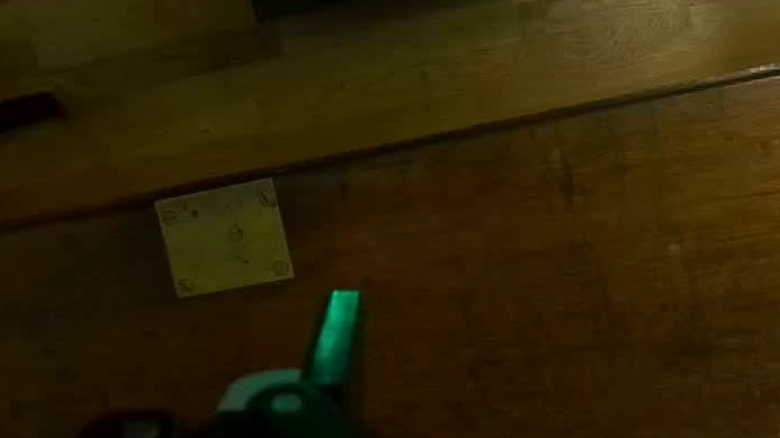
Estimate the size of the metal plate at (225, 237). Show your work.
True size ~ 7.9 cm
Edges: (166, 251), (283, 227)
Size in pixels = sqrt((283 - 166)**2 + (251 - 227)**2) = 119 px
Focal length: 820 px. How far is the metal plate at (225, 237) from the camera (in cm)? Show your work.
Distance = focal length * true size / size in pixels = 820 * 7.9 / 119 = 54.4 cm
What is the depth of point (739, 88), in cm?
49.9
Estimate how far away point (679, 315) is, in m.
0.52
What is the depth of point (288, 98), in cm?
141.7
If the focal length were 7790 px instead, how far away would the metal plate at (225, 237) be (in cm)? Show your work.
Distance = focal length * true size / size in pixels = 7790 * 7.9 / 119 = 517.2 cm
